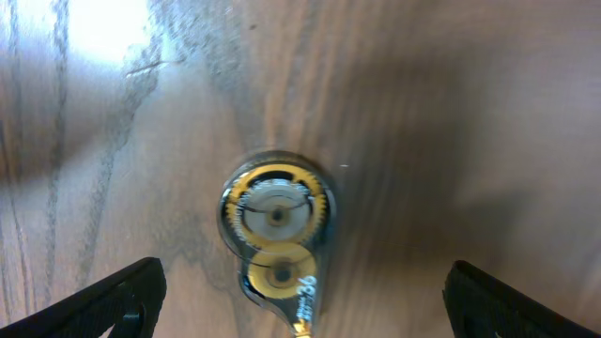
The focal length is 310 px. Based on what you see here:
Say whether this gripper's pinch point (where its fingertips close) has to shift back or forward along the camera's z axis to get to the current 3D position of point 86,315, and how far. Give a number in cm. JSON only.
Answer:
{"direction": "back", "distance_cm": 3.0}

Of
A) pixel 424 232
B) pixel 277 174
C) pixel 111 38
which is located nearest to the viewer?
pixel 111 38

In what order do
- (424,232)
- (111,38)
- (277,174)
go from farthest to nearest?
(424,232)
(277,174)
(111,38)

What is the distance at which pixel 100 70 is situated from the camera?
0.317 ft

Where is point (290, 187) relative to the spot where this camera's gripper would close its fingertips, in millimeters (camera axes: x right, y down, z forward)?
(-4, -27, 24)

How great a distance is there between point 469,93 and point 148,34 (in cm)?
12.2

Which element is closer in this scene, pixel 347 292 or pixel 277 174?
pixel 277 174

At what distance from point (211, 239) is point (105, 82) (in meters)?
0.069

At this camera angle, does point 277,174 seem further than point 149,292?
Yes

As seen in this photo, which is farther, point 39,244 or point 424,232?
point 424,232

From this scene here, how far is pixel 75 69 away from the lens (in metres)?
0.095

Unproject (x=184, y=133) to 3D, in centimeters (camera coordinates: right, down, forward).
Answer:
(-4.3, -1.3, 10.9)

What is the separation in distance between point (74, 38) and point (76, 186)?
50mm

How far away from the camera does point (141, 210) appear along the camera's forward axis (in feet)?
0.380

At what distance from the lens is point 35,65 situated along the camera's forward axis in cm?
9.3

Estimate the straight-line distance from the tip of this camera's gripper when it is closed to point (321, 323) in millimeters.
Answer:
74

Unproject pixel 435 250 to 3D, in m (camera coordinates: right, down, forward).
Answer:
(0.066, 0.041, 0.152)

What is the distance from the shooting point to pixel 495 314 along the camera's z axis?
0.073 meters

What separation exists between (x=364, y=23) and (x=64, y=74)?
100mm

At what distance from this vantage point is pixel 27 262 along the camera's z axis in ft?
0.375

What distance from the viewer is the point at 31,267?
0.378 feet

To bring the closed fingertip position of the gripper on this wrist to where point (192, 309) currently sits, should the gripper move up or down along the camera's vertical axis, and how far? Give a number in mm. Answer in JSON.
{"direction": "down", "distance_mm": 30}

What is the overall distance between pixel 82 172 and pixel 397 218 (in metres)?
0.128

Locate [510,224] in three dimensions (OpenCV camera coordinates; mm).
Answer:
(107, 29, 157)

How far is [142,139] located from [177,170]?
16 millimetres

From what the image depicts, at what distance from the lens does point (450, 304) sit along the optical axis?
0.094 metres

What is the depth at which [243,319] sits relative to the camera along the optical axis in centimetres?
14.5
